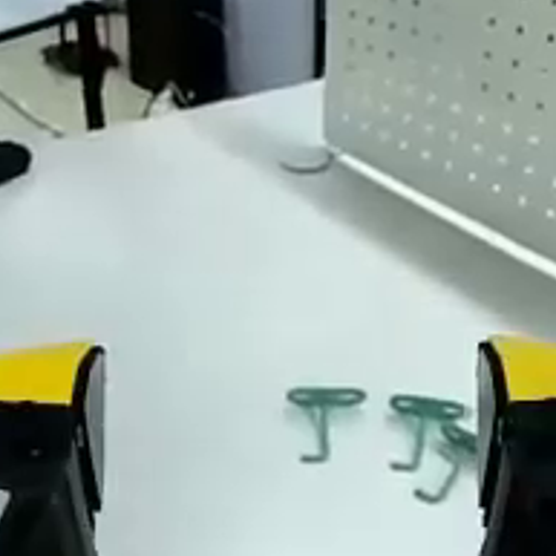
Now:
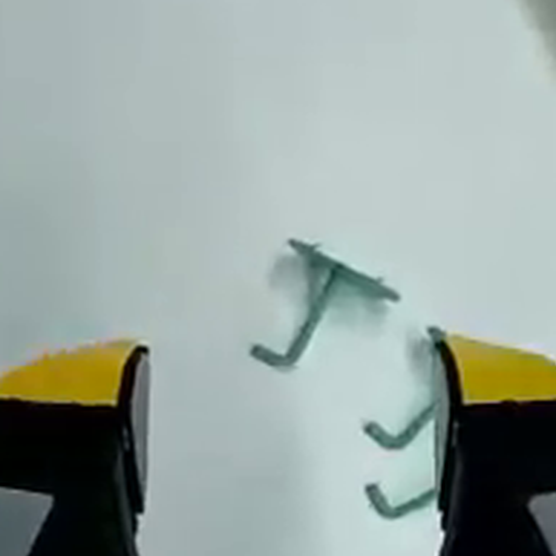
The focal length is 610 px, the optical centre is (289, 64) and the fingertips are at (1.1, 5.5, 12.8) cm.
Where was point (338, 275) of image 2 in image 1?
[324, 402]
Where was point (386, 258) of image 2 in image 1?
[347, 380]
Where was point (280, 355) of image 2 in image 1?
[318, 455]
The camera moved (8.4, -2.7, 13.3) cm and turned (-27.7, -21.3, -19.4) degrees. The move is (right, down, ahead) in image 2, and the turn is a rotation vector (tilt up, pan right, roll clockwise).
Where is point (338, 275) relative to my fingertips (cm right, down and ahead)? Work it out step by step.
Match in image 1: (324, 402)
Lens distortion: too large to triangulate
Depth: about 20.1 cm
Right of the camera: about 1.7 cm
Down from the camera: about 7.3 cm
Offset = (right, down, depth) - fingertips = (1.7, 7.3, 20.1) - (1.1, 5.5, 12.8) = (0.6, 1.8, 7.3) cm
Is that point where the fingertips would close? no
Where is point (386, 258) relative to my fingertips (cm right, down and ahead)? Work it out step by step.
Match in image 1: (347, 380)
Lens distortion: too large to triangulate
Depth: about 21.8 cm
Right of the camera: about 3.6 cm
Down from the camera: about 7.3 cm
Offset = (right, down, depth) - fingertips = (3.6, 7.3, 21.8) - (1.1, 5.5, 12.8) = (2.5, 1.8, 9.0) cm
Is that point where the fingertips would close? no
